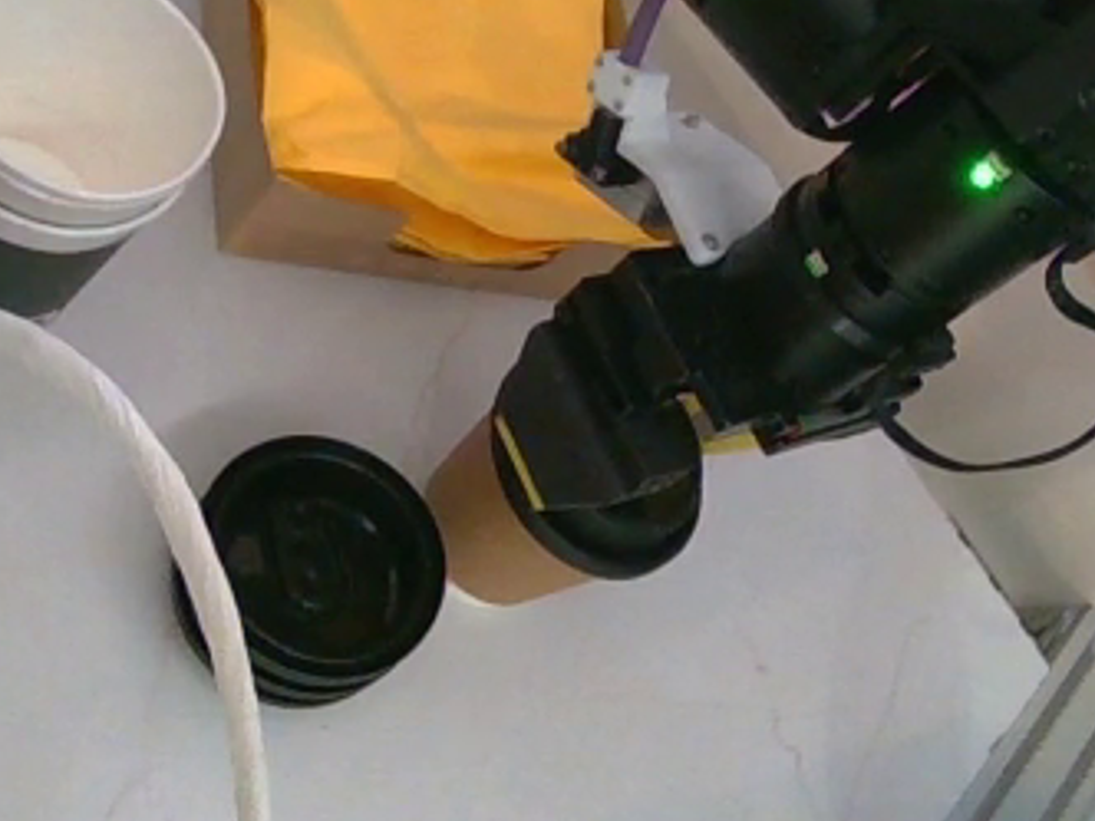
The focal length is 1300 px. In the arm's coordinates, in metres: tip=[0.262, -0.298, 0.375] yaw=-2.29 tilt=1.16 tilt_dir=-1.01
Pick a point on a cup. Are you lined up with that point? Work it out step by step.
Cup: pixel (509, 519)
Spot straight below the gripper: below the image
Offset right in the image ≈ 0.171 m
Offset up in the image ≈ 0.170 m
Image right, in the arm's axes = (cos(yaw), sin(yaw)) = (cos(-2.29), sin(-2.29)) = (-0.659, -0.752)
Image up, in the arm's axes = (-sin(yaw), cos(yaw)) = (0.752, -0.659)
Move = offset right * image right + offset up * image up = 0.171 * (-0.659, -0.752) + 0.170 * (0.752, -0.659) = (0.015, -0.241) m
Target = tip + move = (0.262, -0.298) + (0.015, -0.241) = (0.277, -0.539) m
Length of the move = sqrt(0.015^2 + (-0.241)^2) = 0.241 m
Lined up (within 0.02 m)? 0.241 >= 0.02, so no
